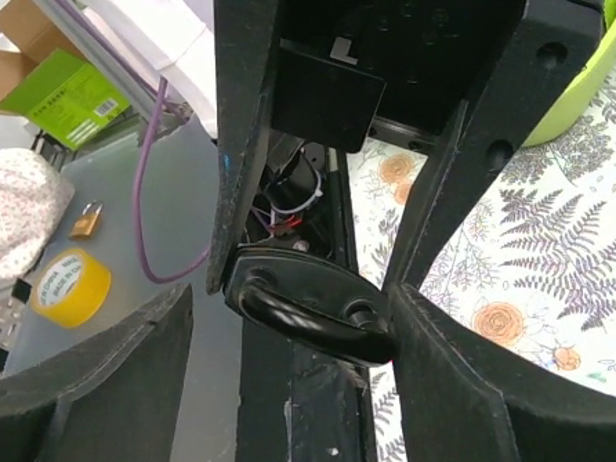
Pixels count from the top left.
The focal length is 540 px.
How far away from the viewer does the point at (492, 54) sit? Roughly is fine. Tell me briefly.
Looks like 16 centimeters.

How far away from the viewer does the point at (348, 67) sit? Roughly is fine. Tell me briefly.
Looks like 19 centimeters.

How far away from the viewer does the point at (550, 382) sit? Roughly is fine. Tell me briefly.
Looks like 8 centimeters.

